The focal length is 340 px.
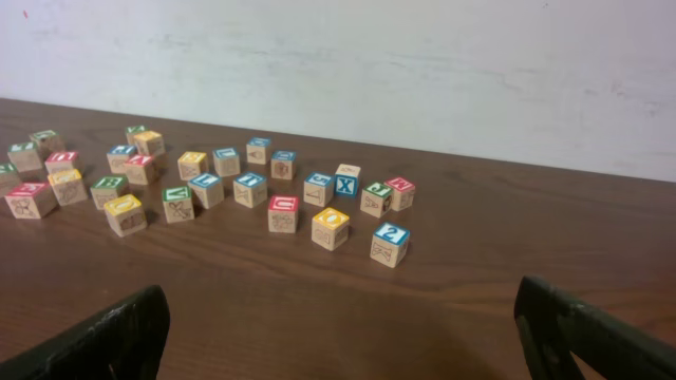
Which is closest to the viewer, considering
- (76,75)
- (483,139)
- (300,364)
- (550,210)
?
(300,364)

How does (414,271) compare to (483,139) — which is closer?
(414,271)

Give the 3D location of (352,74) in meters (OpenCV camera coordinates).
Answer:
(0.030, -0.190, 0.569)

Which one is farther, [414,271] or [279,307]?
[414,271]

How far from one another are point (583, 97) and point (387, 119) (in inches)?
11.96

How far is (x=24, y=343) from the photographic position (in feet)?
0.84

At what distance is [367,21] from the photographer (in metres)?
0.53

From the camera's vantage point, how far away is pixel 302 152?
0.57 m

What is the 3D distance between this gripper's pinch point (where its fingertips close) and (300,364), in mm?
190

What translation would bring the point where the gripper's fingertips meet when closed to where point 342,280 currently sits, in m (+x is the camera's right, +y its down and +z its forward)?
(0.008, 0.054, 0.238)

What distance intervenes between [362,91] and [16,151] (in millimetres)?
501

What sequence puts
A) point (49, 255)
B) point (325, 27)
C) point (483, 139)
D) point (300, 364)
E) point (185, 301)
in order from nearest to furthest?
point (300, 364), point (185, 301), point (49, 255), point (325, 27), point (483, 139)

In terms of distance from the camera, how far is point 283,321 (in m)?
0.29

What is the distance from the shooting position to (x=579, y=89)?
0.52 meters

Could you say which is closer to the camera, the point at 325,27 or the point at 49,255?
the point at 49,255

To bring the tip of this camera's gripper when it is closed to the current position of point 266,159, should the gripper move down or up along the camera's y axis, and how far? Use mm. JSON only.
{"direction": "up", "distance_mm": 78}

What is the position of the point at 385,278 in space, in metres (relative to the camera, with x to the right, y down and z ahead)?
(0.050, 0.089, 0.338)

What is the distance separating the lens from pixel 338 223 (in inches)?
14.18

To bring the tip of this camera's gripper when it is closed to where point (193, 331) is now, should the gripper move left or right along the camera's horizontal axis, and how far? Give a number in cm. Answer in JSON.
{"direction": "left", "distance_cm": 11.3}

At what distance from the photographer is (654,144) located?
1.773 feet

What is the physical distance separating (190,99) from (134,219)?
13.68 inches

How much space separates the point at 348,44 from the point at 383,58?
0.06m

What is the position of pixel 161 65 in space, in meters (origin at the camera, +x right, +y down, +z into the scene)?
(-0.316, -0.224, 0.621)

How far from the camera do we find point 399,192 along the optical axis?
1.399 feet

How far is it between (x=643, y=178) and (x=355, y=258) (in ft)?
1.78

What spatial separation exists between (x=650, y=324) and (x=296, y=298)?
0.32 metres

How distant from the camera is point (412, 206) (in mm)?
453
